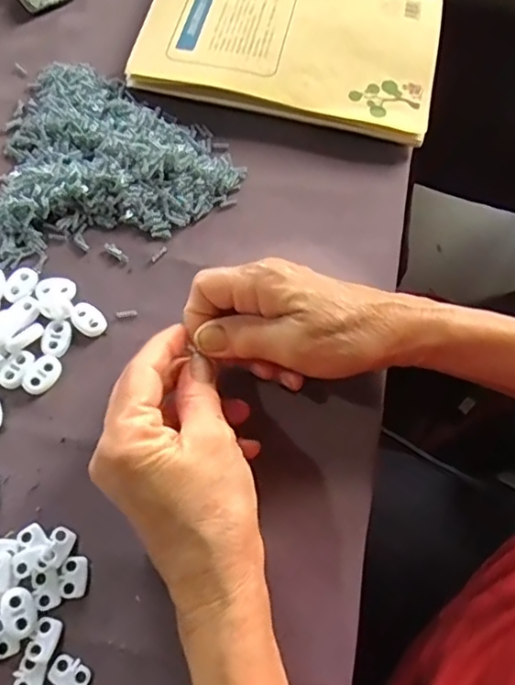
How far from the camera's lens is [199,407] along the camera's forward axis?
27.7cm

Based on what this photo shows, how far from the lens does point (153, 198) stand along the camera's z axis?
37.0 cm

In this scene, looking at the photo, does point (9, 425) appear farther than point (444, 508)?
No

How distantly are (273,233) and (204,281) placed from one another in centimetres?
9.2

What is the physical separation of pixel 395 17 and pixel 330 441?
0.313m

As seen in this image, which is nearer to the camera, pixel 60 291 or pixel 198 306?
pixel 198 306

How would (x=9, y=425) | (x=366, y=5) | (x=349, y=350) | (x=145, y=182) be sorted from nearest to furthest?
(x=349, y=350) < (x=9, y=425) < (x=145, y=182) < (x=366, y=5)

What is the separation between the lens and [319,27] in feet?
1.345

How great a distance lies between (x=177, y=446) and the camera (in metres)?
0.258

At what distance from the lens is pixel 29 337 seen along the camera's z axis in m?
0.335

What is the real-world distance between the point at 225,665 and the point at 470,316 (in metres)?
0.191

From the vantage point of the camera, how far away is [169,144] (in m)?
0.380

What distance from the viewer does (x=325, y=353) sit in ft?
0.915

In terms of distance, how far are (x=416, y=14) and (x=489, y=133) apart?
0.745 ft

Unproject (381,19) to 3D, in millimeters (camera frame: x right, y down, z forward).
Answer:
(90, -235, 416)

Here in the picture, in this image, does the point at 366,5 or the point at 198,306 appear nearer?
the point at 198,306

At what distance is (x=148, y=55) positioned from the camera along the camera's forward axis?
398 millimetres

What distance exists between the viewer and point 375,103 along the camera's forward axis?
0.395 metres

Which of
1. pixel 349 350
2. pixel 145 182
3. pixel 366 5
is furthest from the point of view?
pixel 366 5

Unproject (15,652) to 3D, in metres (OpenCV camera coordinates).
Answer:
(-0.112, 0.144, 0.285)

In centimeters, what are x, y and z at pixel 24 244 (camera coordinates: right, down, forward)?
(-14.1, -6.0, 36.0)

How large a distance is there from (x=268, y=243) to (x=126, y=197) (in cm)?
9.3

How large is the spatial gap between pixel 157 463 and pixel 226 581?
0.054 m
